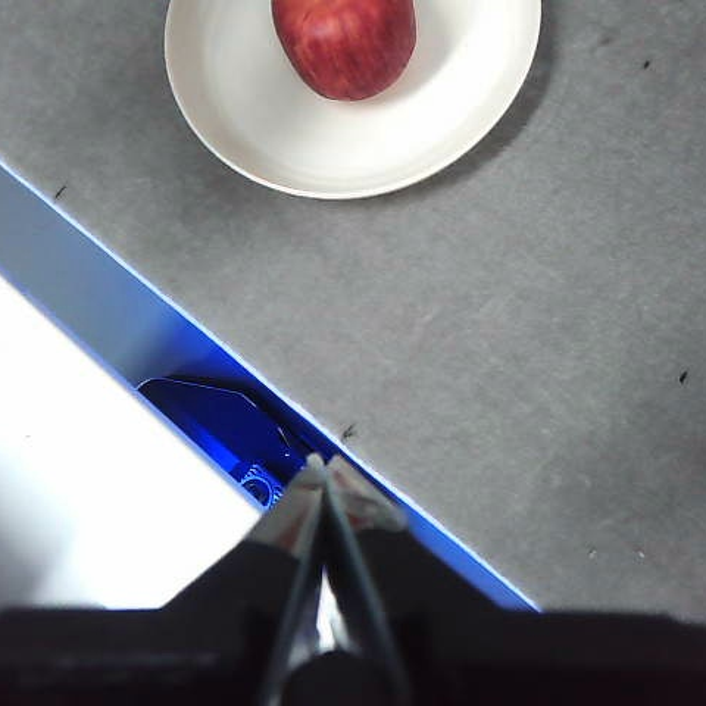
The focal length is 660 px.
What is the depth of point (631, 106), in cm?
34.4
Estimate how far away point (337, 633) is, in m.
0.11
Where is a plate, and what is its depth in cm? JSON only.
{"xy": [303, 143], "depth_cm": 36.5}
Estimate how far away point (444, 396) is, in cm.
33.3
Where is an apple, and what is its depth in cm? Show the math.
Position in the image: (349, 47)
Edge pixels: (286, 50), (412, 50)
Span in pixels = 412 − 286 = 126 px
Actual span ≈ 6.4 cm
Distance from the camera = focal length × actual span ÷ span in pixels = 660 × 6.4 ÷ 126 = 33.5 cm
